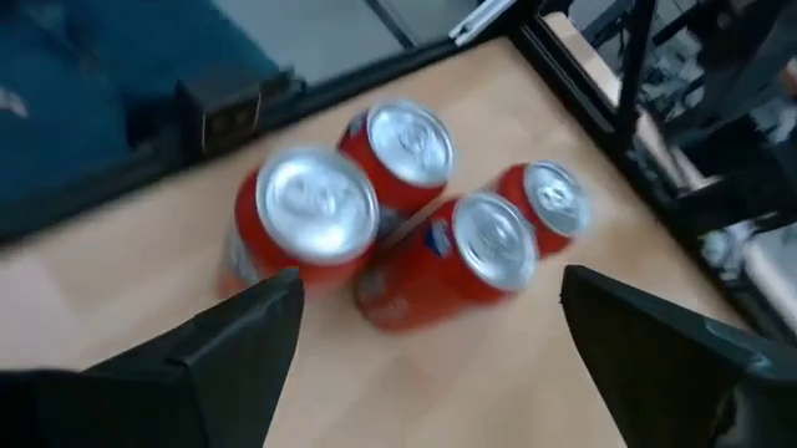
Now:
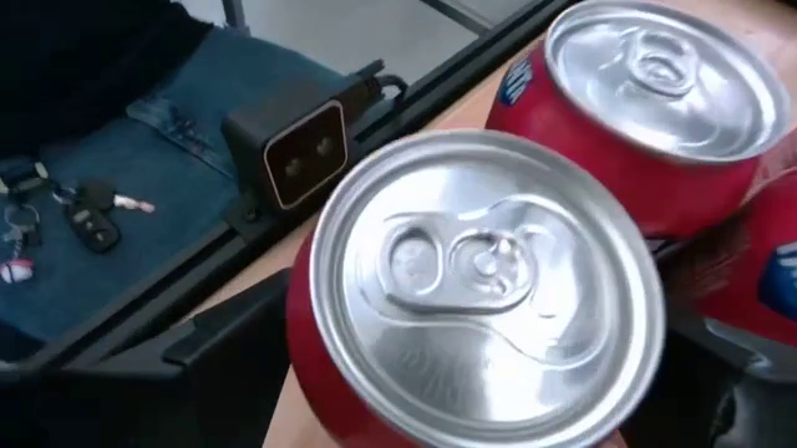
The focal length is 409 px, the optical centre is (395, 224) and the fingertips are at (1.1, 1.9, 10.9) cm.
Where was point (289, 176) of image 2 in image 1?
[215, 131]
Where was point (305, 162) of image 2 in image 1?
[228, 124]
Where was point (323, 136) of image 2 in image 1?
[243, 110]
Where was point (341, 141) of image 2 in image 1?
[254, 115]
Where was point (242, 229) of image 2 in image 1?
[169, 155]
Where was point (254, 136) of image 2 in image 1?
[201, 100]
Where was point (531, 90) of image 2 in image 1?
[359, 135]
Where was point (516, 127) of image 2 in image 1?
[349, 149]
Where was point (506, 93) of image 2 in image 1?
[347, 131]
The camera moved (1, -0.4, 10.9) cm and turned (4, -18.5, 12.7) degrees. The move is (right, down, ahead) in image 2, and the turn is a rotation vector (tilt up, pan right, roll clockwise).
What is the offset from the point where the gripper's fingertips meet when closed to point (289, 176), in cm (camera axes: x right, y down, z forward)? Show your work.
In image 1: (215, 131)
Lens distortion: small
Corrected for the turn = (215, 131) rotated by (-4, 18.5, -12.7) degrees = (346, 191)
Parallax in x = 346 − 289 = 57 px
Pixels from centre = 346 − 395 = -49 px
Depth = (focal length × move right − pixels from centre × move ahead) ÷ parallax = (409 × 1 − (-49) × 10.9) ÷ 57 = (409 − (-534.1)) ÷ 57 = 943.1 ÷ 57 = 16.5 cm
Right of the camera = (x − centre x) × depth ÷ focal length = (289 − 395) × 16.5 ÷ 409 = -4.3 cm
Down from the camera = (y − centre y) × depth ÷ focal length = (176 − 224) × 16.5 ÷ 409 = -1.9 cm
From the fingertips = (right, down, depth) − fingertips = (-4.3, -1.9, 16.5) − (1.1, 1.9, 10.9) = (-5.4, -3.8, 5.6) cm
Would closing now pinch that exact spot? no
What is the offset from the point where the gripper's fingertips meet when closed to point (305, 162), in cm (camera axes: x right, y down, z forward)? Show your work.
In image 1: (228, 124)
Lens distortion: small
Corrected for the turn = (228, 124) rotated by (-4, 18.5, -12.7) degrees = (356, 182)
Parallax in x = 356 − 305 = 51 px
Pixels from centre = 356 − 395 = -39 px
Depth = (focal length × move right − pixels from centre × move ahead) ÷ parallax = (409 × 1 − (-39) × 10.9) ÷ 51 = (409 − (-425.1)) ÷ 51 = 834.1 ÷ 51 = 16.4 cm
Right of the camera = (x − centre x) × depth ÷ focal length = (305 − 395) × 16.4 ÷ 409 = -3.6 cm
Down from the camera = (y − centre y) × depth ÷ focal length = (162 − 224) × 16.4 ÷ 409 = -2.5 cm
From the fingertips = (right, down, depth) − fingertips = (-3.6, -2.5, 16.4) − (1.1, 1.9, 10.9) = (-4.7, -4.4, 5.5) cm
Would closing now pinch that exact spot? no
